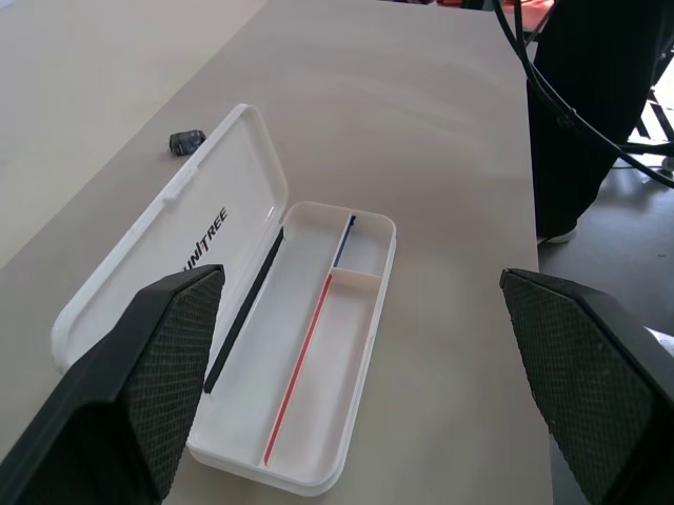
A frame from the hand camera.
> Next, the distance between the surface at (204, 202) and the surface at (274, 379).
~10.6 cm
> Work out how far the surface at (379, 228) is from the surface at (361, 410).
~13.8 cm
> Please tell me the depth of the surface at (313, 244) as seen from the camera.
~30.5 cm
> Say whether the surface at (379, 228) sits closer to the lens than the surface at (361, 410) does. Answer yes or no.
no
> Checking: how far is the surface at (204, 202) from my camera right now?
~21.5 cm
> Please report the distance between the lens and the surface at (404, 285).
~28.3 cm
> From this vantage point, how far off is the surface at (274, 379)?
~23.8 cm
